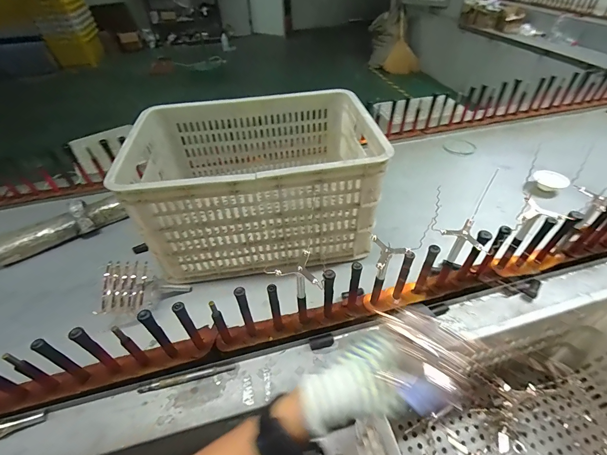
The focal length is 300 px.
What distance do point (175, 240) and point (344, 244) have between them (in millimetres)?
382

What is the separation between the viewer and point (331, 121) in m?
0.855

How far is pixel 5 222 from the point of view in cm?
108.2

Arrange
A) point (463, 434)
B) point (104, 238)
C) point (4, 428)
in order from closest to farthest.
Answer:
point (4, 428) → point (463, 434) → point (104, 238)

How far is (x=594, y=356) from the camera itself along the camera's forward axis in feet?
2.054

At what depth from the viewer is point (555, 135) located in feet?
3.471

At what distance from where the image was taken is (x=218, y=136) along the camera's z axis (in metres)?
0.861

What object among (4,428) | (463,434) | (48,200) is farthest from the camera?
(48,200)

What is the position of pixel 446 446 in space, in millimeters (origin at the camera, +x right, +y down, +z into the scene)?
(287, 439, 611)

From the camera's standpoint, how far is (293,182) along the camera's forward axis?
0.572 meters

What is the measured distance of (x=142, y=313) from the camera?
19.14 inches

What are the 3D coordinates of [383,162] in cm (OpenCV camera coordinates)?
(14.9, -12.3, 57.1)

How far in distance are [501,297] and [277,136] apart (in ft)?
2.257

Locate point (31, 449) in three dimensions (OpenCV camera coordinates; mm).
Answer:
(-453, 369, 507)

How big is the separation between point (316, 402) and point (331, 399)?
0.044ft

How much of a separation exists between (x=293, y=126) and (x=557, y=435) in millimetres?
919

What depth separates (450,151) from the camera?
1090 mm

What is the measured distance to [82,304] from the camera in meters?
0.777

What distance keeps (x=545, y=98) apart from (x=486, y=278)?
1016mm

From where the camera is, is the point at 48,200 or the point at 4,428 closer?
the point at 4,428

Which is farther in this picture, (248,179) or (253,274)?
(253,274)

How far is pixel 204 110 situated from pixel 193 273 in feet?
1.409

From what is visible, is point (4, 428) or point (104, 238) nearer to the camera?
point (4, 428)
